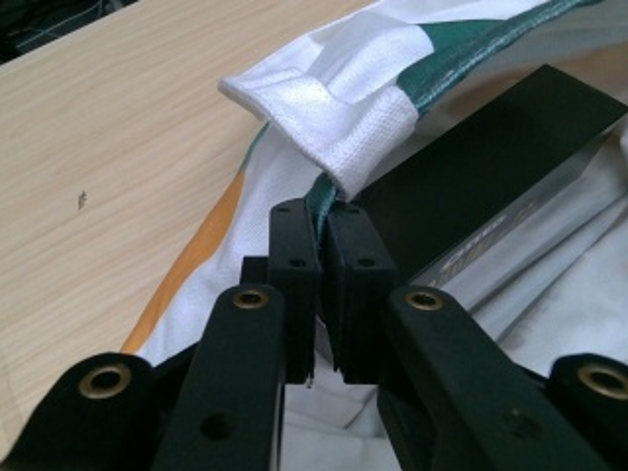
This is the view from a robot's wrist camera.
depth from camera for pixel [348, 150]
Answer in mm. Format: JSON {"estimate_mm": 113}
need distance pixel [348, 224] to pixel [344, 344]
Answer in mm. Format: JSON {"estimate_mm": 30}
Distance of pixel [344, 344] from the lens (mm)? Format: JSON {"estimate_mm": 86}
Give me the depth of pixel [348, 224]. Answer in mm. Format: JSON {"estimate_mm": 103}
